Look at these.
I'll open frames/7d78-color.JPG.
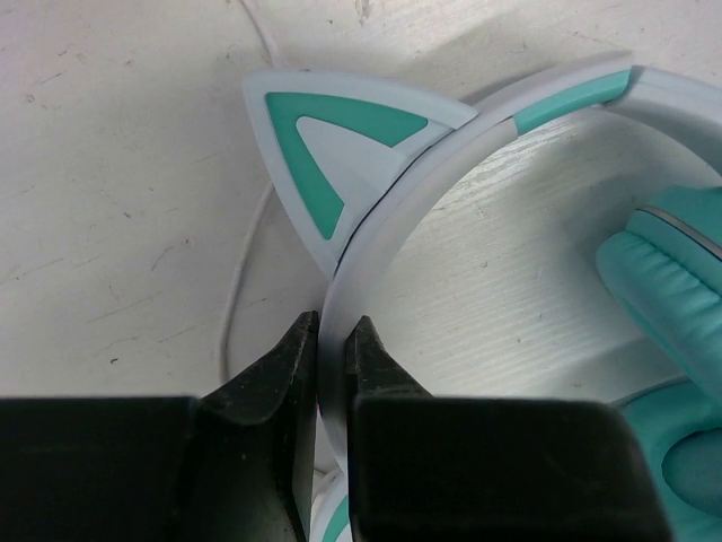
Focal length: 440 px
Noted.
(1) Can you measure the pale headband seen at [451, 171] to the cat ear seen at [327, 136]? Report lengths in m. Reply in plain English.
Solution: The 3D distance between the pale headband seen at [451, 171] and the cat ear seen at [327, 136] comes to 0.030m.
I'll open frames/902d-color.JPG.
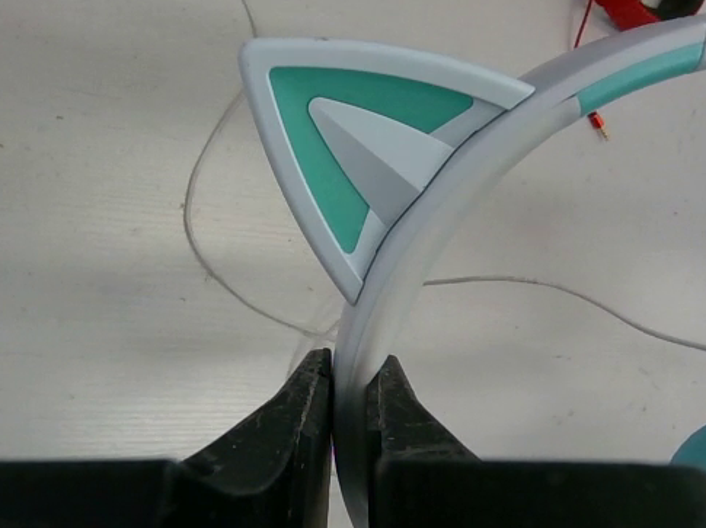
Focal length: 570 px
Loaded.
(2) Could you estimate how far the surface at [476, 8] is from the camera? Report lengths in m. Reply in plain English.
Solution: From where the picture was taken, the surface at [476, 8] is about 0.452m away.
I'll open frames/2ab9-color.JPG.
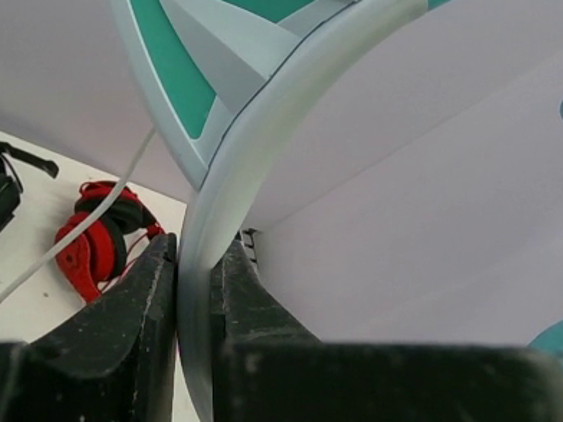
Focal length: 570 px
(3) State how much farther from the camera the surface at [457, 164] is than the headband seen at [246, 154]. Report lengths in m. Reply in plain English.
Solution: The camera's distance to the surface at [457, 164] is greater than its distance to the headband seen at [246, 154] by 0.764m.
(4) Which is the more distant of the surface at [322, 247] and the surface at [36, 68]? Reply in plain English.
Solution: Of the surface at [322, 247] and the surface at [36, 68], the one sitting further away is the surface at [322, 247].
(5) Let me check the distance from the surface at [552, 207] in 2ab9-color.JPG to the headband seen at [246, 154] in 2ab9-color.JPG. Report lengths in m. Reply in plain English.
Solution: The straight-line distance between the surface at [552, 207] in 2ab9-color.JPG and the headband seen at [246, 154] in 2ab9-color.JPG is 0.757m.
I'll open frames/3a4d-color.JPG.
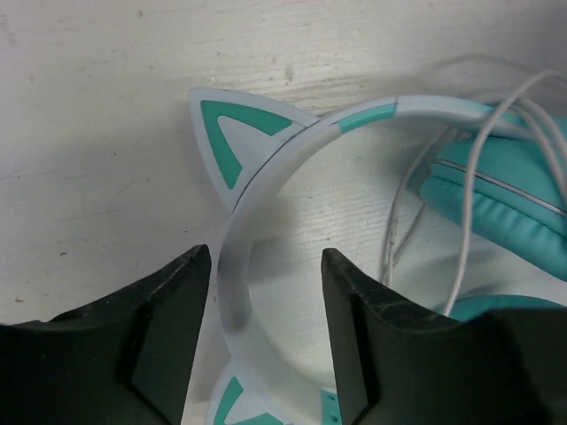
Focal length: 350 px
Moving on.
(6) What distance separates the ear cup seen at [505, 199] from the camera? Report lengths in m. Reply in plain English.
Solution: The range from the camera to the ear cup seen at [505, 199] is 0.141m.
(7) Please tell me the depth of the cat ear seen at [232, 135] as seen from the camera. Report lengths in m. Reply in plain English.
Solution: The estimated depth of the cat ear seen at [232, 135] from the camera is 0.149m.
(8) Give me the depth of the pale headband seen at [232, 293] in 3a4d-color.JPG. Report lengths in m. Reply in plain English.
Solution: The range from the camera to the pale headband seen at [232, 293] in 3a4d-color.JPG is 0.173m.
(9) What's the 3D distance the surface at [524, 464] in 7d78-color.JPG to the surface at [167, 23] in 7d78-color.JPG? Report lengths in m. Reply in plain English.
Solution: The surface at [524, 464] in 7d78-color.JPG and the surface at [167, 23] in 7d78-color.JPG are 0.126m apart.
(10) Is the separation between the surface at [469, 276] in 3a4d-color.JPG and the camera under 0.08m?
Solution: no
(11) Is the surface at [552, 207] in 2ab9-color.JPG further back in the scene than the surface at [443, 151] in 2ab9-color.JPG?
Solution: no
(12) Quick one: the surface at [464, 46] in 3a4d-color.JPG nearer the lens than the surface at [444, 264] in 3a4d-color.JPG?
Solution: yes
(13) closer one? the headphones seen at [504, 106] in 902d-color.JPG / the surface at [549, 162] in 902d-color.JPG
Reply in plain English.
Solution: Checking the headphones seen at [504, 106] in 902d-color.JPG against the surface at [549, 162] in 902d-color.JPG, the one with less depth is the headphones seen at [504, 106] in 902d-color.JPG.
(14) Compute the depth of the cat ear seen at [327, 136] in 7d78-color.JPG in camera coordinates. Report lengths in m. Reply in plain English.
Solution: The distance between the lens and the cat ear seen at [327, 136] in 7d78-color.JPG is 0.104m.
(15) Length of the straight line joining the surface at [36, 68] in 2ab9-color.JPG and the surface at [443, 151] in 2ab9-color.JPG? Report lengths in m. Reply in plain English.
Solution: The Euclidean distance from the surface at [36, 68] in 2ab9-color.JPG to the surface at [443, 151] in 2ab9-color.JPG measures 0.604m.
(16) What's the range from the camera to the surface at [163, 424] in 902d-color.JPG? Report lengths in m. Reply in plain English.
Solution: From the look of it, the surface at [163, 424] in 902d-color.JPG is 0.333m from the camera.
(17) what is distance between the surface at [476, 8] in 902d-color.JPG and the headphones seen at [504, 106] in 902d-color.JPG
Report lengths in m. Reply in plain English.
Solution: Going straight from the surface at [476, 8] in 902d-color.JPG to the headphones seen at [504, 106] in 902d-color.JPG covers 0.394m.
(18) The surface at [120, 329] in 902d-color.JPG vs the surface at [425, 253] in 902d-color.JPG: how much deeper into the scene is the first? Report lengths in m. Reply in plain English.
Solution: Relative to the camera, the surface at [120, 329] in 902d-color.JPG is deeper than the surface at [425, 253] in 902d-color.JPG by 0.214m.
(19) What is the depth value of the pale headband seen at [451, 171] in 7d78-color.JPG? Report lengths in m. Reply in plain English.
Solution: The pale headband seen at [451, 171] in 7d78-color.JPG has a depth from the camera of 0.104m.
